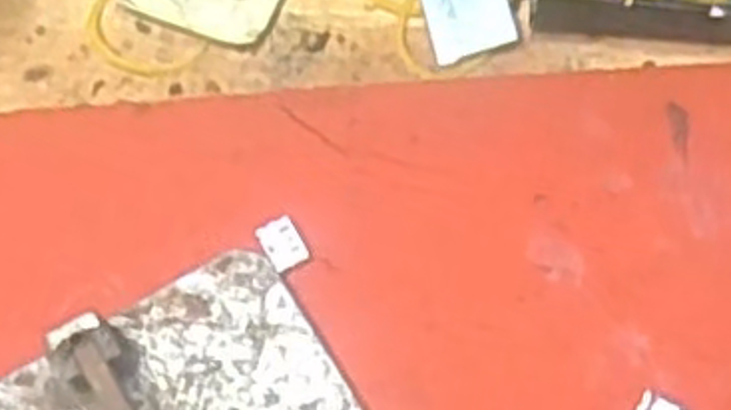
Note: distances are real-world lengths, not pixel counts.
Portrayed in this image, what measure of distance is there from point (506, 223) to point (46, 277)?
9.5 centimetres

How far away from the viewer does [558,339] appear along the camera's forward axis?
0.808 feet

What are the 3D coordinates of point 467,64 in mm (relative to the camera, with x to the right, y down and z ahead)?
(23, -31, 279)

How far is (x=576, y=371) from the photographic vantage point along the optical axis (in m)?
0.243

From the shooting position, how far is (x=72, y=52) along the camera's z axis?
288 millimetres

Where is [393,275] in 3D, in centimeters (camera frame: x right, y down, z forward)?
(0.6, 1.4, 25.4)

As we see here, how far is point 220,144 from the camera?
0.271m

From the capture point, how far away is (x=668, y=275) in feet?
0.820

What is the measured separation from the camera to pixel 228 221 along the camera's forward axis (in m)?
0.264

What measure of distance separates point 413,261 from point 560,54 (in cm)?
6.1

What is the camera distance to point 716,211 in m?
0.254

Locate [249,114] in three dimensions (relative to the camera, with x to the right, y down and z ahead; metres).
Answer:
(-0.025, -0.019, 0.274)

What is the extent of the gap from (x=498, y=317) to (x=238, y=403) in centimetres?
5.4

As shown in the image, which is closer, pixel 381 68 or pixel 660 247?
pixel 660 247

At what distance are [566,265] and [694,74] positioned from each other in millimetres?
52

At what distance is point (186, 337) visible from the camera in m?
0.250

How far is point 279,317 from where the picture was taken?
250mm

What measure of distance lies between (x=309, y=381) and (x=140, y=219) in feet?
0.173

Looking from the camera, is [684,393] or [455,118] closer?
[684,393]

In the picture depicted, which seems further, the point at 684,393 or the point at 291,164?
the point at 291,164

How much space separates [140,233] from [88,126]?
0.028 m
